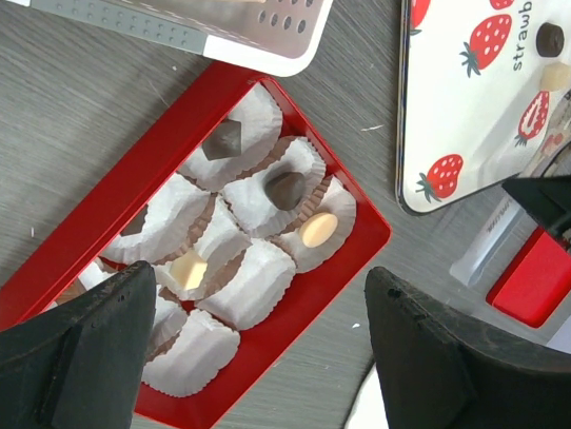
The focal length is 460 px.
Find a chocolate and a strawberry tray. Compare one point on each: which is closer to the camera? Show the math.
Chocolate: at (283, 189), depth ≈ 37.1 cm
Strawberry tray: at (500, 17), depth ≈ 42.0 cm
Compare the depths: 37.1 < 42.0
Closer to the camera: chocolate
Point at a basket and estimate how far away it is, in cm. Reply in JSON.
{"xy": [231, 41], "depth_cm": 23.3}
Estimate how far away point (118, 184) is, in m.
0.299
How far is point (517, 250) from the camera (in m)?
0.631
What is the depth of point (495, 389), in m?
0.065
